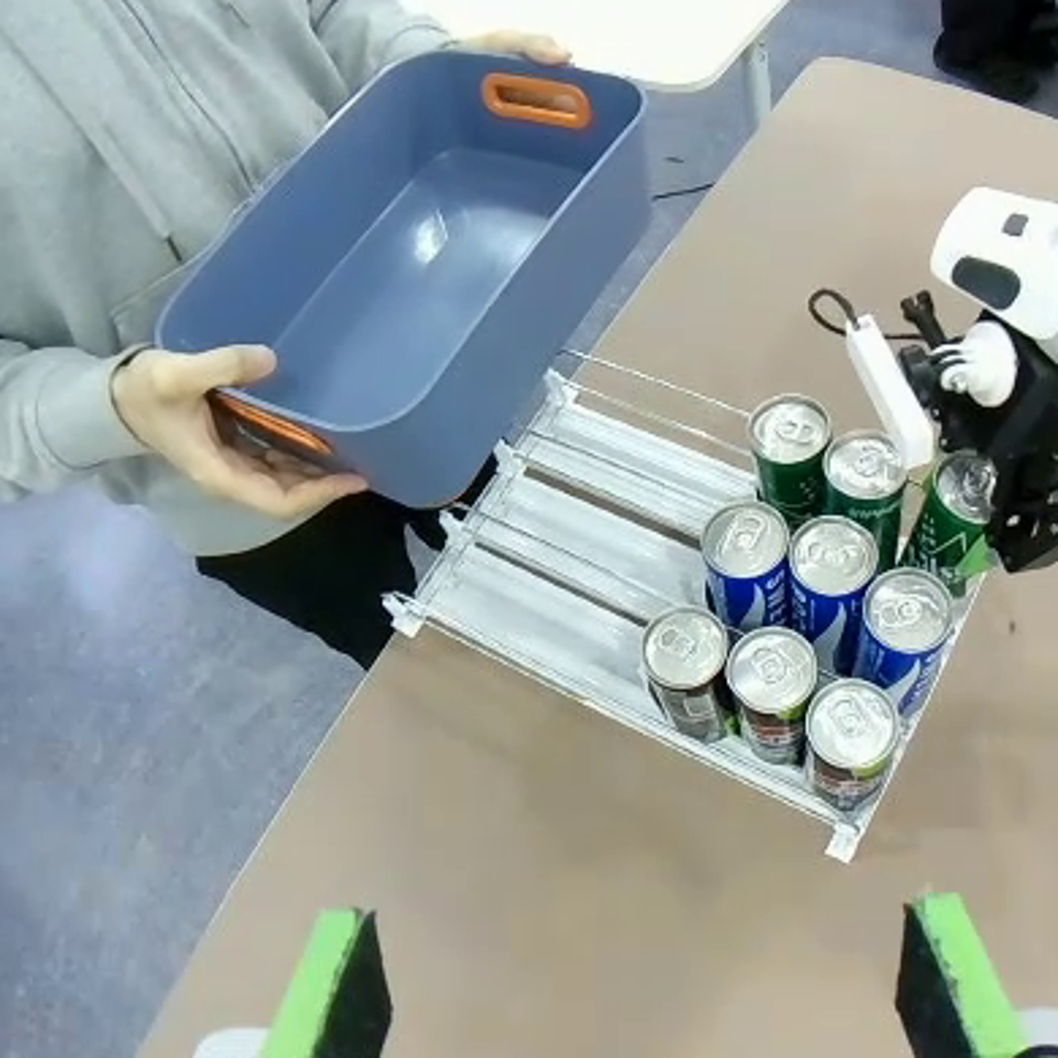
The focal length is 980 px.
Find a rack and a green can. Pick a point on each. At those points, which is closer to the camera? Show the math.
Rack: at (576, 543), depth ≈ 73.5 cm
Green can: at (866, 473), depth ≈ 56.9 cm
Depths: 56.9 < 73.5
Closer to the camera: green can
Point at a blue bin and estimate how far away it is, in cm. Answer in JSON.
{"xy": [413, 269], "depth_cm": 60.2}
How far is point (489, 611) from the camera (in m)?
0.720
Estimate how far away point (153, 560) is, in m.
1.893
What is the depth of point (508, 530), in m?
0.747
